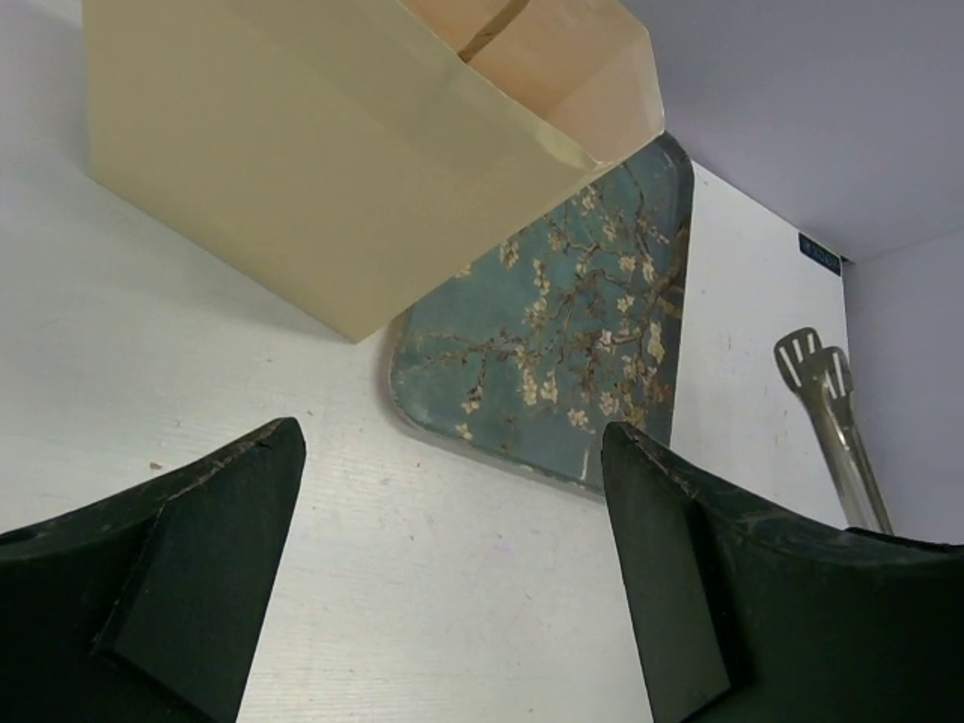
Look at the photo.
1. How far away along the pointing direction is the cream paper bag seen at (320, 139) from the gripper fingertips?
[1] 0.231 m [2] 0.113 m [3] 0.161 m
[3] 0.161 m
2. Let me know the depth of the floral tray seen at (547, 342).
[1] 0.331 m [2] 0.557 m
[2] 0.557 m
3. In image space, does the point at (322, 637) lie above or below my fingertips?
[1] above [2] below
[2] below
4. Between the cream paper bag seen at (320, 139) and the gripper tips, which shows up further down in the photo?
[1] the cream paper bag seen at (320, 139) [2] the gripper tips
[2] the gripper tips
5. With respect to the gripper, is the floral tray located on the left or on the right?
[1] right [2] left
[1] right
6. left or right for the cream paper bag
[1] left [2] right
[1] left
